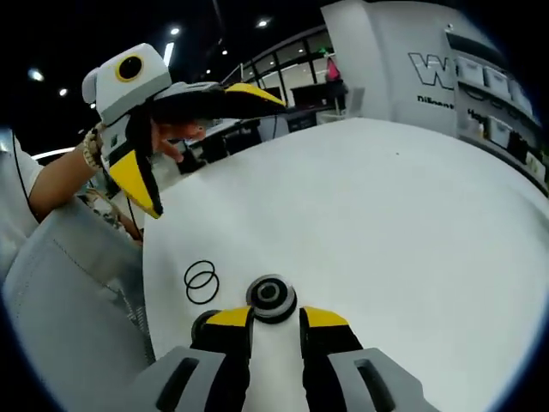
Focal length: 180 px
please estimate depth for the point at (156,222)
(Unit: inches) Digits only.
13.2

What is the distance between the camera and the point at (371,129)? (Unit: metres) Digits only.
0.625

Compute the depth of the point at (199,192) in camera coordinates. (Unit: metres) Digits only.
0.402

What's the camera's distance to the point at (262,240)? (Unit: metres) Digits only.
0.228

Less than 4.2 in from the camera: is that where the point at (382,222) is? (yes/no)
no

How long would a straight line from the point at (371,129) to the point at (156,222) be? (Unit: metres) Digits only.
0.814

